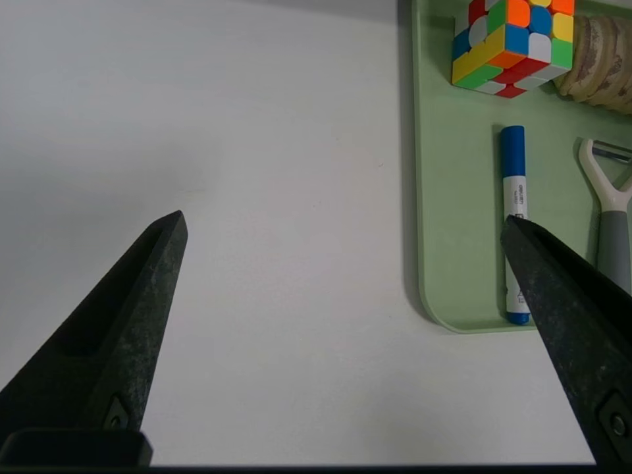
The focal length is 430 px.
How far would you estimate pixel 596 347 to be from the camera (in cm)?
8.4

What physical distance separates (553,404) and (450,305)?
119 millimetres

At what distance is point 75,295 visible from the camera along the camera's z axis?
0.772 ft

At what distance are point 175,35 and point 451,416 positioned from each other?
0.31 m

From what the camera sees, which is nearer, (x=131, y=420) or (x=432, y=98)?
(x=131, y=420)

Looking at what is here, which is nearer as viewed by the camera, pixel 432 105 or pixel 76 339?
pixel 76 339

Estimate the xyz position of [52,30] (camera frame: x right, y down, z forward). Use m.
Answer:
(-0.154, -0.120, 0.243)

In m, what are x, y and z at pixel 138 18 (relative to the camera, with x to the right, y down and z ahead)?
(-0.109, -0.134, 0.258)

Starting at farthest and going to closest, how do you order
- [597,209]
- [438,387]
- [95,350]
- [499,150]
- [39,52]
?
[597,209] > [499,150] > [438,387] > [39,52] > [95,350]

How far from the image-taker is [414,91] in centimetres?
30.5

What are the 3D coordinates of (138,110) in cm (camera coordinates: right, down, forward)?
(-10.7, -7.6, 25.4)

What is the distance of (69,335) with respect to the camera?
77 mm

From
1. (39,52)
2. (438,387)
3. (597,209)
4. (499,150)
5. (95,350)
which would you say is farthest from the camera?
(597,209)

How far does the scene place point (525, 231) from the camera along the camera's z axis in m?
0.12

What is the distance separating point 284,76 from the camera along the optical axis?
0.28m

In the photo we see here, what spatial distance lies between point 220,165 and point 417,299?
16.0 centimetres

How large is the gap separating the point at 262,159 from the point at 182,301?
3.98 inches

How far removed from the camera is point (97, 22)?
0.25m

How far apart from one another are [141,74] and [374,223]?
6.89 inches

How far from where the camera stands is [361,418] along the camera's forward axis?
27.7 centimetres

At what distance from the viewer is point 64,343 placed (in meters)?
0.07

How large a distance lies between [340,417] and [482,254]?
0.15 metres

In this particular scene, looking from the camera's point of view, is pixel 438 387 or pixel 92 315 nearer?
pixel 92 315
